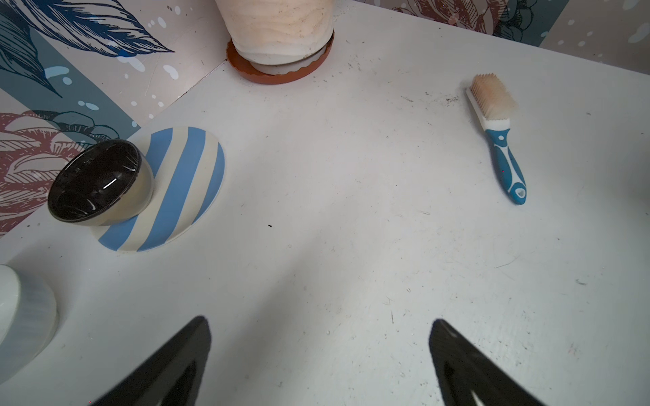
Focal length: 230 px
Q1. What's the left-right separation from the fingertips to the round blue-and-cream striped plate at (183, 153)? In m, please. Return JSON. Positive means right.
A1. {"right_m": -0.220}

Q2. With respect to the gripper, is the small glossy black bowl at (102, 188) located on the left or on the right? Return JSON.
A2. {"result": "left"}

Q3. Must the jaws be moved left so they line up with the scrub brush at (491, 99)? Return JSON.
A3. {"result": false}

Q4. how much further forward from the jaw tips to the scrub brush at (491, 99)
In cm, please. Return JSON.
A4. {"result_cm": 27.3}

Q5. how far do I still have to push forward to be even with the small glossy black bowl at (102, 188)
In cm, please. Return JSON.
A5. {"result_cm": 22.2}

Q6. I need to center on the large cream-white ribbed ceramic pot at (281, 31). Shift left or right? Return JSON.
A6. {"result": "left"}

